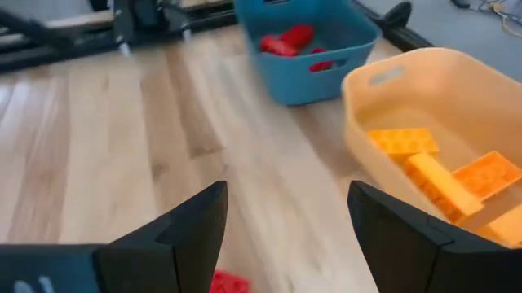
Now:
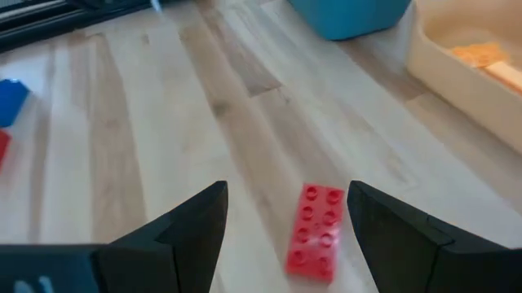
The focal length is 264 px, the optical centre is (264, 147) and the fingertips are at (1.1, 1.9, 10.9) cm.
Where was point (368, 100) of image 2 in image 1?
[304, 174]
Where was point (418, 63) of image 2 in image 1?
[348, 146]
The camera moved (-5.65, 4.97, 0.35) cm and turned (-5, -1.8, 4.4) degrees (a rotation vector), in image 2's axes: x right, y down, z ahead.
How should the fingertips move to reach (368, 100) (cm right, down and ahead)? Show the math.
Match in image 1: (304, 174)
Lens distortion: small
Without the rotation = (304, 174) rotated by (5, 1.8, -4.4) degrees = (313, 148)
Shift in x = 313 - 368 = -55 px
Pixels from centre = 313 - 264 = 49 px
Depth = (focal length * move right - pixels from centre * move ahead) / shift = (264 * (-5.65) - 49 * 0.35) / (-55) = (-1491.6 - 17.15) / (-55) = -1508.75 / (-55) = 27.4 cm
Right of the camera = (x - centre x) * depth / focal length = (368 - 264) * 27.4 / 264 = 10.8 cm
Down from the camera = (y - centre y) * depth / focal length = (100 - 147) * 27.4 / 264 = -4.9 cm
From the fingertips = (right, down, depth) - fingertips = (10.8, -4.9, 27.4) - (1.1, 1.9, 10.9) = (9.7, -6.8, 16.5) cm
Would the fingertips close on that exact spot? no
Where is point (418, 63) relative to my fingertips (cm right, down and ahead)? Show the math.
Match in image 1: (348, 146)
Lens distortion: small
Without the rotation = (348, 146) rotated by (5, 1.8, -4.4) degrees = (356, 116)
Shift in x = 356 - 418 = -62 px
Pixels from centre = 356 - 264 = 92 px
Depth = (focal length * move right - pixels from centre * move ahead) / shift = (264 * (-5.65) - 92 * 0.35) / (-62) = (-1491.6 - 32.2) / (-62) = -1523.8 / (-62) = 24.6 cm
Right of the camera: about 14.6 cm
Down from the camera: about -7.9 cm
From the fingertips = (right, down, depth) - fingertips = (14.6, -7.9, 24.6) - (1.1, 1.9, 10.9) = (13.5, -9.8, 13.7) cm
Would the fingertips close on that exact spot? no
